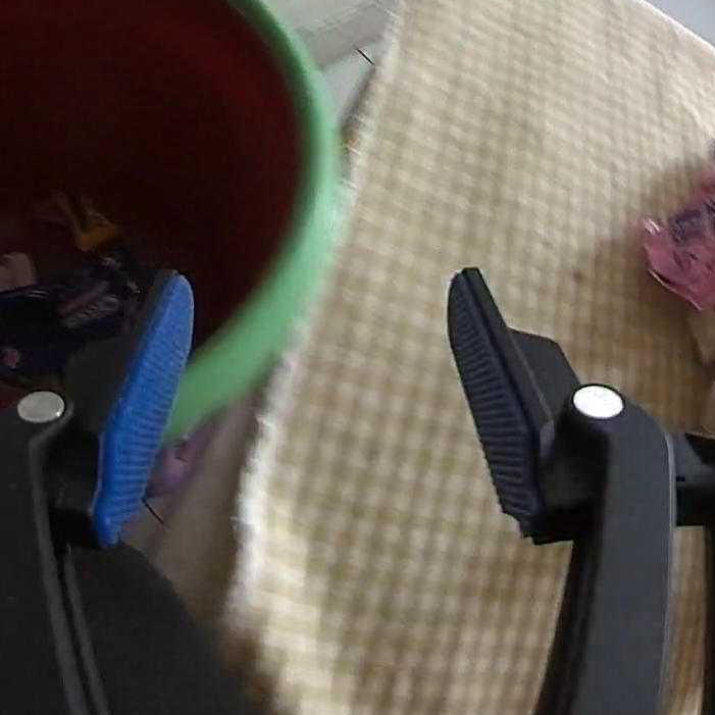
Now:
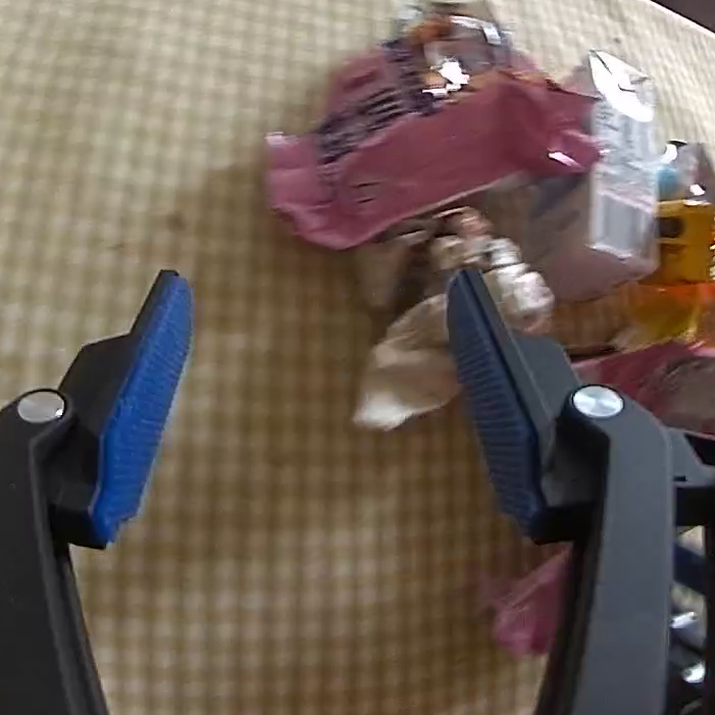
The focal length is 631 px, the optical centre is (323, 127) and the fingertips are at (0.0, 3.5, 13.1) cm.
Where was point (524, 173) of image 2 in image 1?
out of view
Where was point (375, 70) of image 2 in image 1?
out of view
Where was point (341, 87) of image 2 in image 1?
[701, 189]
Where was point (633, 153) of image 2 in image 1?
out of view
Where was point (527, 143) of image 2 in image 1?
out of view
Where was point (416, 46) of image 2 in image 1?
out of view
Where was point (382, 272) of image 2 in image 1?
out of view
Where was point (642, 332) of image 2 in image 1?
out of view
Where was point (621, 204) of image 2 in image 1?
out of view
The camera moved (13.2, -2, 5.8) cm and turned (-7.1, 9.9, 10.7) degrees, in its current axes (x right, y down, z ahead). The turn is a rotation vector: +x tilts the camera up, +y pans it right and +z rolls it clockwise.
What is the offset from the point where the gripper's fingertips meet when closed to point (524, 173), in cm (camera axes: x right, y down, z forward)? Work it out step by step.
In image 1: out of view, so can't triangulate
Depth: about 25.5 cm
Right of the camera: about 8.5 cm
Down from the camera: about 1.9 cm
Offset = (right, down, depth) - fingertips = (8.5, 1.9, 25.5) - (0.0, 3.5, 13.1) = (8.5, -1.6, 12.4) cm
If I closed now, would that point be between the fingertips? no
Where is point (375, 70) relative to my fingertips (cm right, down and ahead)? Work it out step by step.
In image 1: out of view, so can't triangulate
Depth: about 24.3 cm
Right of the camera = (x - centre x) * depth / focal length = (375 - 323) * 24.3 / 631 = 2.0 cm
Down from the camera = (y - centre y) * depth / focal length = (70 - 127) * 24.3 / 631 = -2.2 cm
Offset = (right, down, depth) - fingertips = (2.0, -2.2, 24.3) - (0.0, 3.5, 13.1) = (2.0, -5.7, 11.2) cm
If I closed now, would that point be between the fingertips? no
